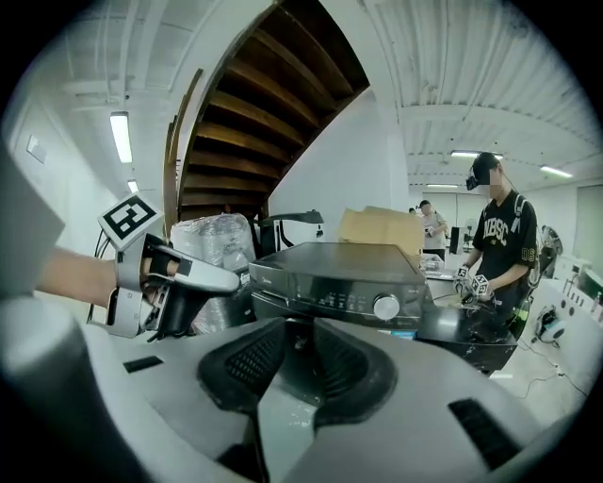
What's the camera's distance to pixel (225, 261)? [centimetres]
89.1

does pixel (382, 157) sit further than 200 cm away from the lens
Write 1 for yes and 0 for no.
0

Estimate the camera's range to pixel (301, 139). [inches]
56.2

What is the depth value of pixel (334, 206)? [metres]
1.533

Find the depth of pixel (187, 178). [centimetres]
110.4

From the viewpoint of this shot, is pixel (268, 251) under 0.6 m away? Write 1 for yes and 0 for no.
0

